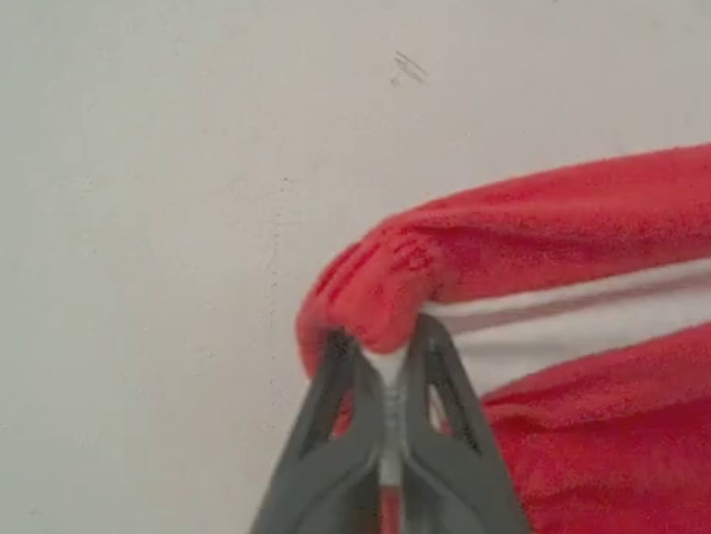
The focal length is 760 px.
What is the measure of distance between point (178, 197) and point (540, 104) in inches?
5.64

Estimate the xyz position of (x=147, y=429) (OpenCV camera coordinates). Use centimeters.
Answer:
(-7.5, 5.9, 28.0)

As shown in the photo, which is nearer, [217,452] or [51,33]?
[51,33]

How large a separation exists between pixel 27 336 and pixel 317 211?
10.5cm

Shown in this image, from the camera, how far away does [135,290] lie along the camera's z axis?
0.26 metres

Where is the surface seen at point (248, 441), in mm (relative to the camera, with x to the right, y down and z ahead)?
(-41, 68, 297)

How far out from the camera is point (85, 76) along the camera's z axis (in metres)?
0.24

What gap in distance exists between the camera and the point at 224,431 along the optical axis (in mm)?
292

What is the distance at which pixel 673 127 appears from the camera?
32.5 cm

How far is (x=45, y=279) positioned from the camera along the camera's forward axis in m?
0.25

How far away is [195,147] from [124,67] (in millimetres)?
33

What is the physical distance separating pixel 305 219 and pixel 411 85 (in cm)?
6.2

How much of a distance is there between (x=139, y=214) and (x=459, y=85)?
0.12m

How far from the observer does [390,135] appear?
279 millimetres

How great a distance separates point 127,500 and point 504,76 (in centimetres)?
21.3

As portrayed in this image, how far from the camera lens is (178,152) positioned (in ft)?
0.84

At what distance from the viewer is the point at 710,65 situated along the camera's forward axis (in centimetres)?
32.1

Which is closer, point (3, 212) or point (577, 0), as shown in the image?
point (3, 212)

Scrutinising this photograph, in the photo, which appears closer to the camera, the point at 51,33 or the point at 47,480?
the point at 51,33

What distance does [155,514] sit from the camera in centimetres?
29.2

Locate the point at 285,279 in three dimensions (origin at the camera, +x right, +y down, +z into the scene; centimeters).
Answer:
(-2.6, 0.5, 28.2)
